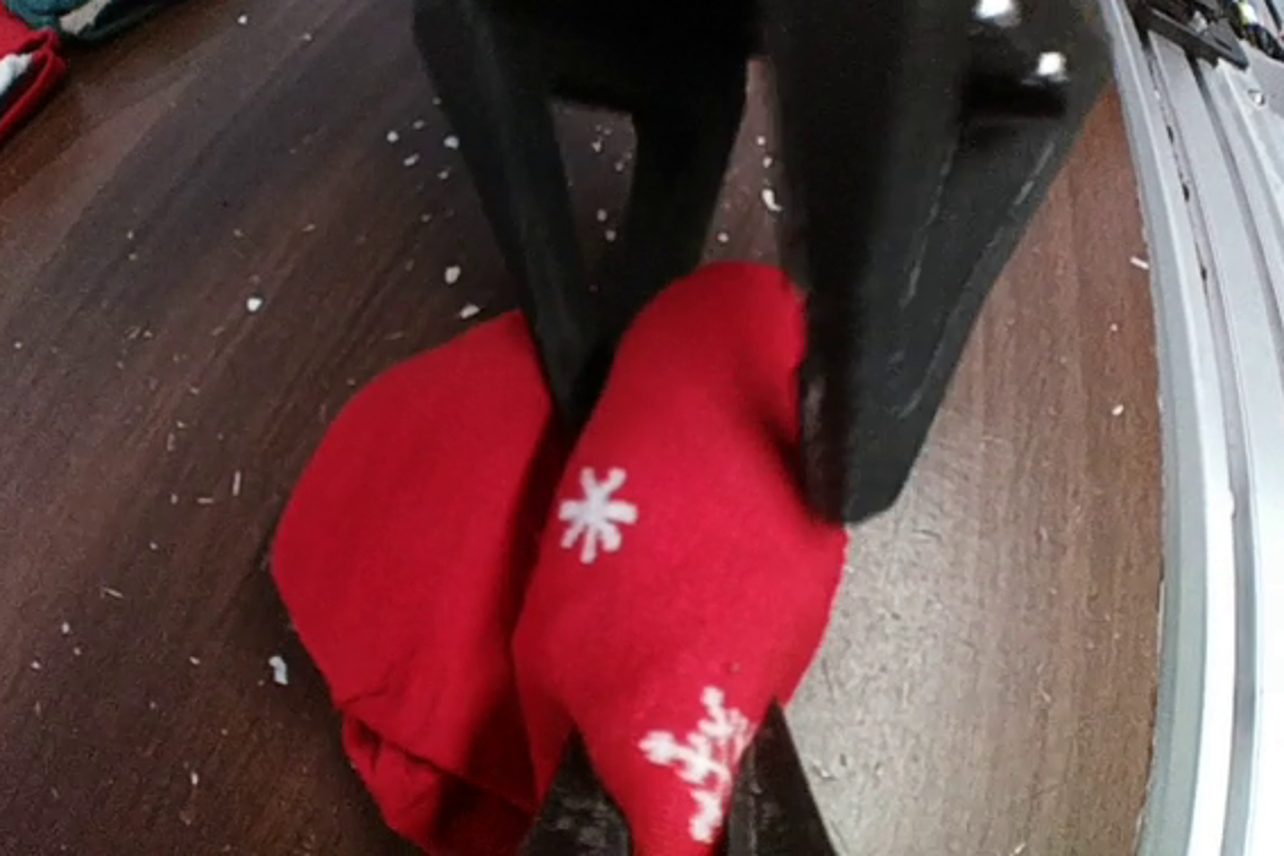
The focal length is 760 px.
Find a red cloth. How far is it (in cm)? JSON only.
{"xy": [687, 574], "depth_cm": 8.2}
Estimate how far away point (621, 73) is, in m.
0.121
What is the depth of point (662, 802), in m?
0.062
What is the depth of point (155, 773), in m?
0.087
